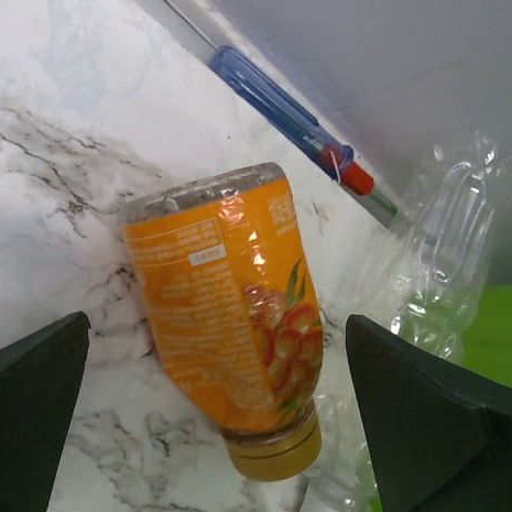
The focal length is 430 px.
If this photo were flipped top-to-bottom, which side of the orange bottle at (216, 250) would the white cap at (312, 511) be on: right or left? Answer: right
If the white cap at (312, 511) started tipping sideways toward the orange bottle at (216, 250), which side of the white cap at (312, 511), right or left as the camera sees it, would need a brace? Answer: left
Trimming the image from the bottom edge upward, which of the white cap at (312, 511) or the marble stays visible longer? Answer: the marble
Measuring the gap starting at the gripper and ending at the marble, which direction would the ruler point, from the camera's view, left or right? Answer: left
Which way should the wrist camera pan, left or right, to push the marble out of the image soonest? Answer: right
